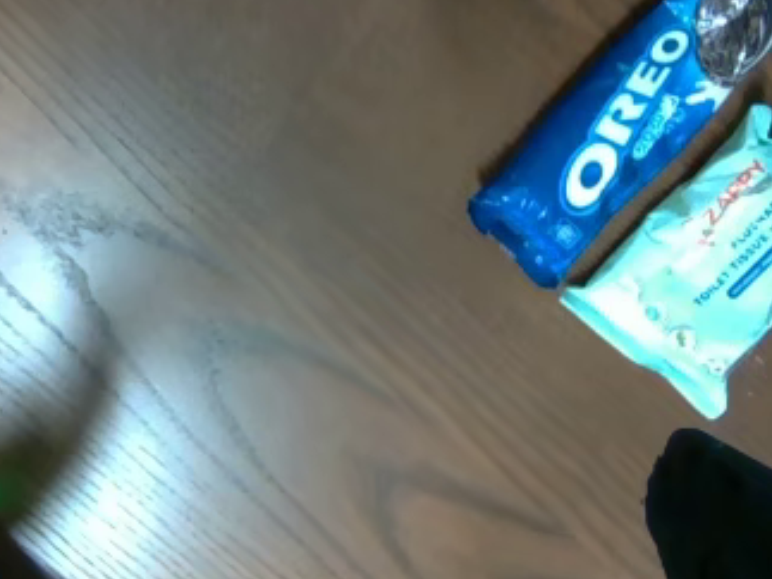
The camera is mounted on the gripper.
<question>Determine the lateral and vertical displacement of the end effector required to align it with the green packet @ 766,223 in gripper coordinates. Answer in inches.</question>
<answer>right by 8.1 / down by 3.1</answer>
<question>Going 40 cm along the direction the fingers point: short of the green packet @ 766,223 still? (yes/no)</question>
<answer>no</answer>
